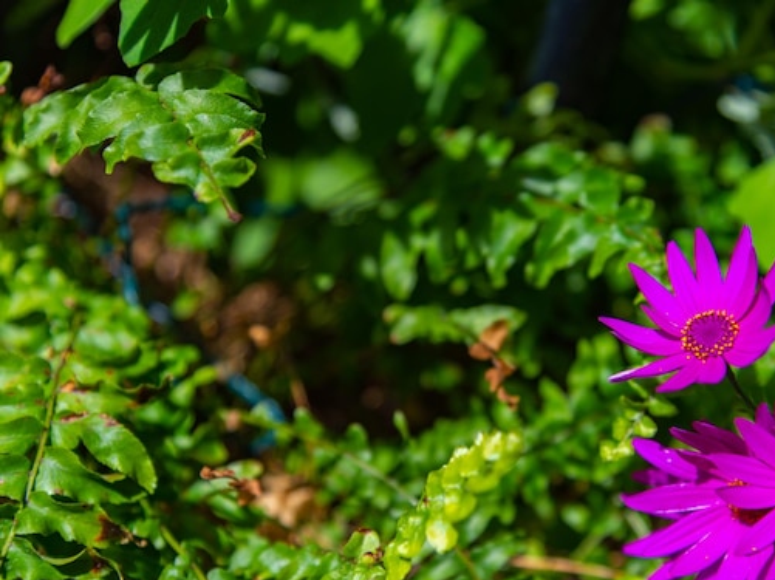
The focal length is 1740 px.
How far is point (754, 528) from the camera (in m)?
0.497
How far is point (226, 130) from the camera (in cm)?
52.5
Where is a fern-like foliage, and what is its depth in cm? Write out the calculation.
Position in the image: (160, 127)
Opposite edges: (27, 112), (259, 136)
Apparent span = √((259 − 27)² + (136 − 112)²) = 233 px
Real span ≈ 7.1 cm
Depth = focal length × real span / apparent span = 1740 × 7.1 / 233 = 53.0 cm
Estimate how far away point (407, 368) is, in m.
0.764
